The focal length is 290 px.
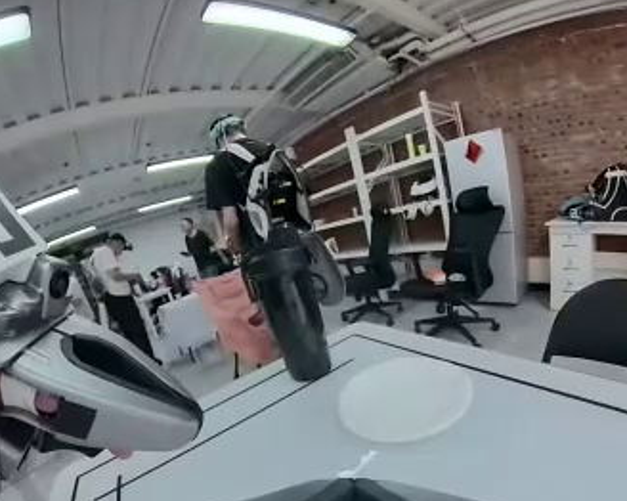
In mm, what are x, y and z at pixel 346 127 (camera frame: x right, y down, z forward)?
(419, -1694, 3989)

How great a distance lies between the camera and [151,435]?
0.124 metres

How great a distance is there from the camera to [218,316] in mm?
2038

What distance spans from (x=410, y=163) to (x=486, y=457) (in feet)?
8.980

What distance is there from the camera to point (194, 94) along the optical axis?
123.18 inches

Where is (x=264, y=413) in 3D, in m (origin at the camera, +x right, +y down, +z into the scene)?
(-0.068, 0.202, 0.327)

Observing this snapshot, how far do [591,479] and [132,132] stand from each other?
4505 millimetres

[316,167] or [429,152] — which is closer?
[429,152]

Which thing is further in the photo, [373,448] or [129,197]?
[129,197]

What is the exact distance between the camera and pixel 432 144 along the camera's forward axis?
7.903 ft

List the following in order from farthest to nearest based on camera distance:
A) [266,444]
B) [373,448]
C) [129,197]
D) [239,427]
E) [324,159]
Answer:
[129,197] → [324,159] → [239,427] → [266,444] → [373,448]

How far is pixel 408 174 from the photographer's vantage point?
3.230 metres

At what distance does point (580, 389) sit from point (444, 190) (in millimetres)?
2480

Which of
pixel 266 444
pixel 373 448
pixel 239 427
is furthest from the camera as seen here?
pixel 239 427

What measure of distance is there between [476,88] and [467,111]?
24.4 cm

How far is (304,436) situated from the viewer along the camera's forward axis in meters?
0.262

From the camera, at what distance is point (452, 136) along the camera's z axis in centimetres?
279.1

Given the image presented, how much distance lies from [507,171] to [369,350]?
7.429 ft

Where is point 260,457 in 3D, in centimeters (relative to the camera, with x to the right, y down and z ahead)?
(-6.1, 20.7, 24.6)

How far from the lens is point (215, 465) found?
0.820ft

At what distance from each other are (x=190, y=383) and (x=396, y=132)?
3190mm

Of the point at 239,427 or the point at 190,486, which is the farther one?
the point at 239,427

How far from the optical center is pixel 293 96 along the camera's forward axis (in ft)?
11.681
